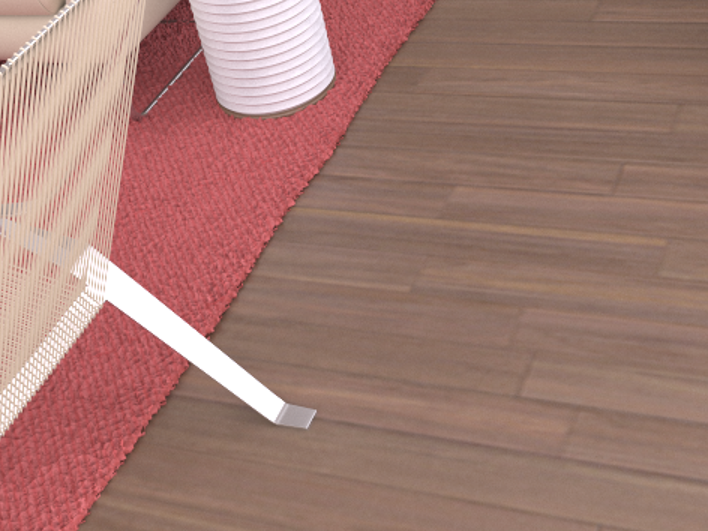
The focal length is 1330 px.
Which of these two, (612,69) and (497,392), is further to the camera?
(612,69)

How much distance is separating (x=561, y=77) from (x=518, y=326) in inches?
26.8

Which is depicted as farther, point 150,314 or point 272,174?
point 272,174

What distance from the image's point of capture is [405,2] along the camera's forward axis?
9.05 ft

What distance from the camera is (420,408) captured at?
6.00ft

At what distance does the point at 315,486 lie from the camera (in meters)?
1.75

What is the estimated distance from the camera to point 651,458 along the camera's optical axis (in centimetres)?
169

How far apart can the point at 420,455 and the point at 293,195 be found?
655 millimetres

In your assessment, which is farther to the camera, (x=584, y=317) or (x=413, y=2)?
(x=413, y=2)

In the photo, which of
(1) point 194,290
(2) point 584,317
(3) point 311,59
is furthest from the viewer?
(3) point 311,59

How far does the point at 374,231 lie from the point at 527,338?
0.37 metres

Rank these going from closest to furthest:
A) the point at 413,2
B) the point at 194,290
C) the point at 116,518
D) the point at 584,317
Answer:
the point at 116,518
the point at 584,317
the point at 194,290
the point at 413,2

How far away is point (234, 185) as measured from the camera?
2.32 metres

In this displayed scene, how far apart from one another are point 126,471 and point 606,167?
3.01 feet

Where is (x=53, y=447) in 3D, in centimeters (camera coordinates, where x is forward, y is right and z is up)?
(188, -42, -26)

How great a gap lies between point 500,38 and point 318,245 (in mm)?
685

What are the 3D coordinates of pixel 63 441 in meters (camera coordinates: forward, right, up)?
(1.88, -0.41, -0.25)

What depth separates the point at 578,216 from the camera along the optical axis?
2.10 m

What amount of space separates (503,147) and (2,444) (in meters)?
0.96

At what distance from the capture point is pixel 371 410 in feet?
6.04

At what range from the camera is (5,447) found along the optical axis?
1.90m

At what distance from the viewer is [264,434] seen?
1843 millimetres

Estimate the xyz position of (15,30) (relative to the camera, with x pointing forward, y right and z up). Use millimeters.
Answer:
(2462, -639, 442)
